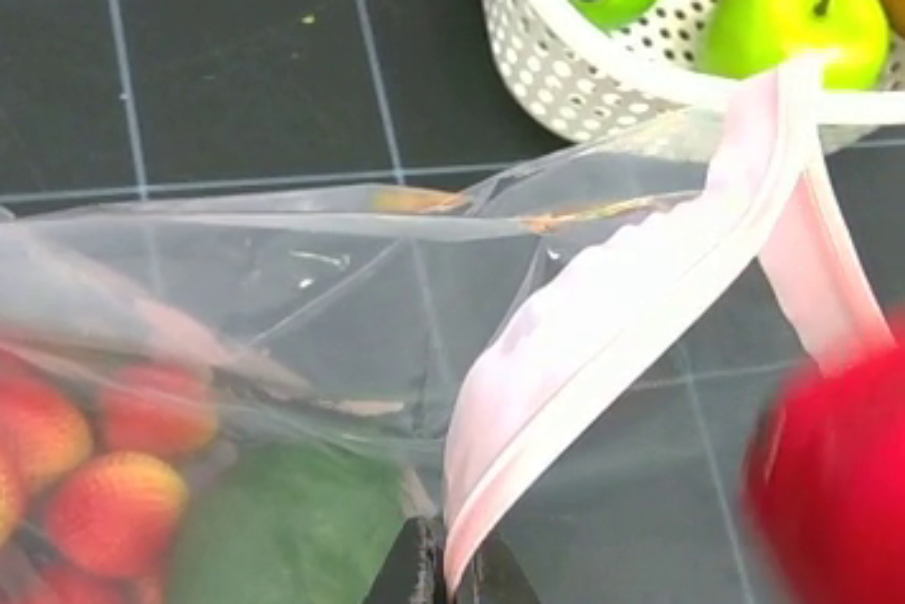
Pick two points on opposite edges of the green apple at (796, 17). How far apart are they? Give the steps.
True size ≈ 7.3 cm
Endpoints: (716, 8), (887, 29)
Apparent size = sqrt((887 - 716)^2 + (29 - 8)^2) = 172 px
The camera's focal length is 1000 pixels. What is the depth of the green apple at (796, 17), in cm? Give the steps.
Depth = focal length * true size / apparent size = 1000 * 7.3 / 172 = 42.4 cm
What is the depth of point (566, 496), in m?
0.402
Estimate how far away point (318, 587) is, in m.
0.361
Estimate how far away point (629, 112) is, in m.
0.403
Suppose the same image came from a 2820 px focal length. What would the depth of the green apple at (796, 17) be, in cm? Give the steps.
Depth = focal length * true size / apparent size = 2820 * 7.3 / 172 = 119.7 cm
